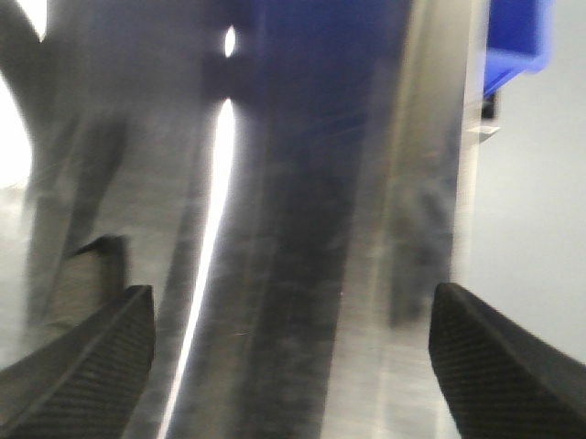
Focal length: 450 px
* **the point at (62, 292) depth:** 29.0 centimeters
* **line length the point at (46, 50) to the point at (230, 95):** 14.3 centimeters
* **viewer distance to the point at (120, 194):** 30.3 centimeters
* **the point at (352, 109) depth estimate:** 29.9 centimeters
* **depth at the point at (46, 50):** 33.2 centimeters
